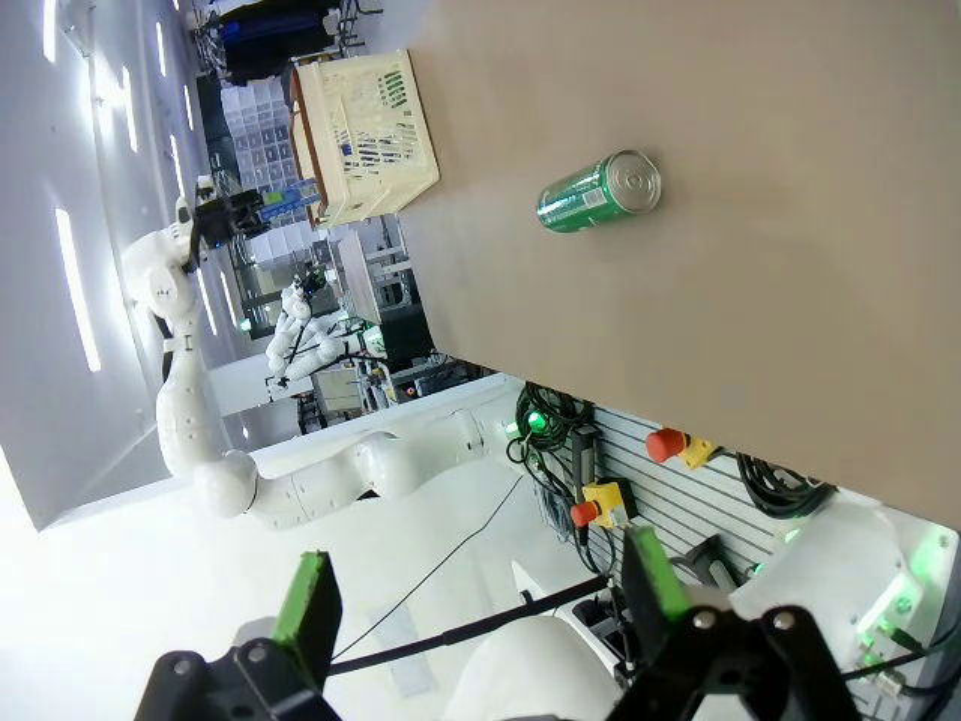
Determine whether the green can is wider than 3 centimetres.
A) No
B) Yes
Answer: B)
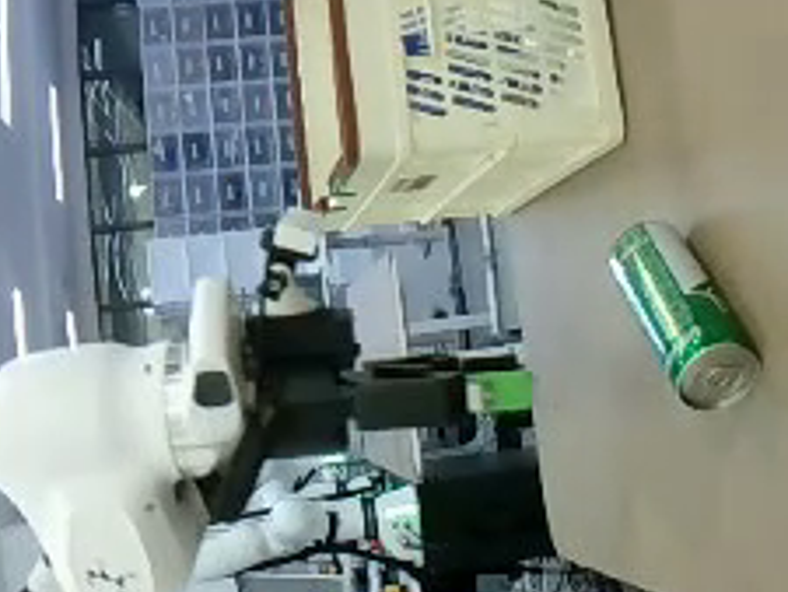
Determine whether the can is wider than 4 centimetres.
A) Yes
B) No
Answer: A)
